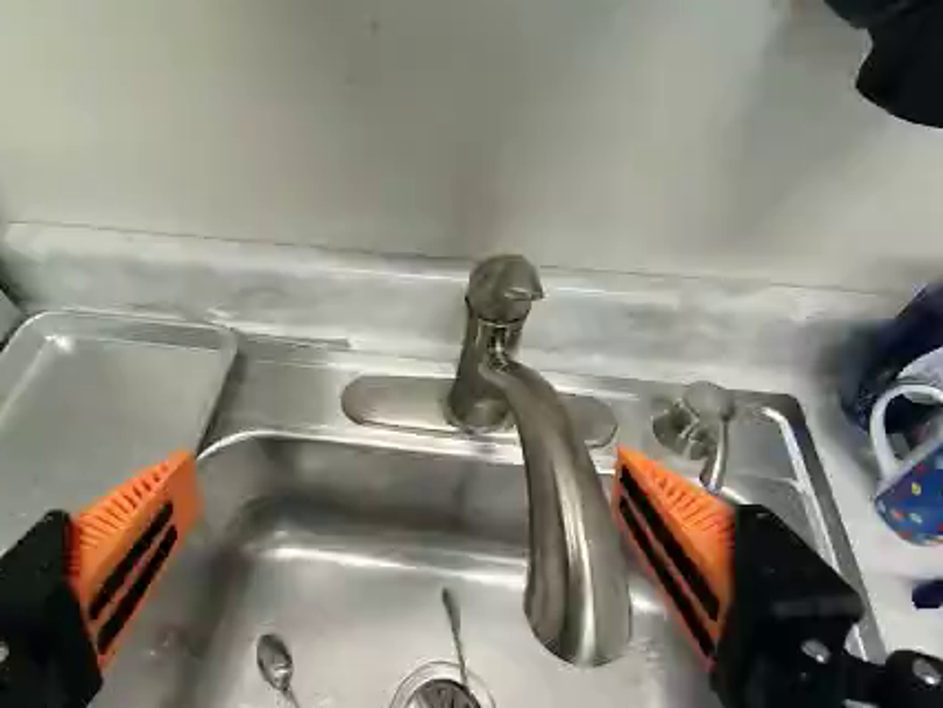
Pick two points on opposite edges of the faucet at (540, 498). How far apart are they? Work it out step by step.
Actual size ≈ 24.3 cm
Edge pixels: (471, 275), (593, 665)
Apparent size = √((593 − 471)² + (665 − 275)²) = 409 px
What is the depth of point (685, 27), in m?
0.324
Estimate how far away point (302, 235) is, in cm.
50.3
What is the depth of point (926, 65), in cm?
24.3
